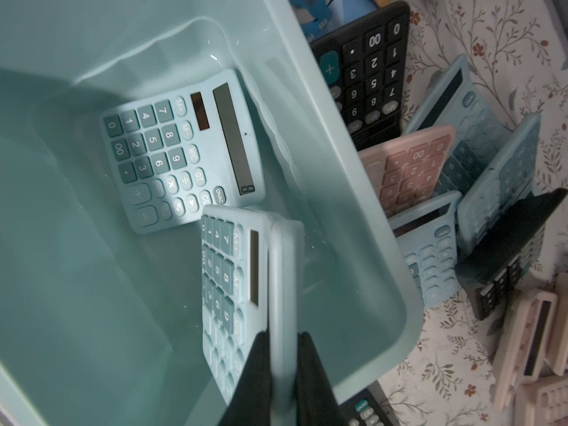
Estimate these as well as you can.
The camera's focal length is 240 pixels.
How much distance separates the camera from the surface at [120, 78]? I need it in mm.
Roughly 205 mm from the viewpoint.
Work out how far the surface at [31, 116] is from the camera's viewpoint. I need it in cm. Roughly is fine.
Close to 19 cm.
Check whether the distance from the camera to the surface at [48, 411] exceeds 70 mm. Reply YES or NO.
YES
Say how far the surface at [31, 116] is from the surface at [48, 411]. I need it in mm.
193 mm or so.
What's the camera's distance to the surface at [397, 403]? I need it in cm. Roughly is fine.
32 cm from the camera.
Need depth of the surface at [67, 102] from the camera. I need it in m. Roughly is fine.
That's 0.20 m.
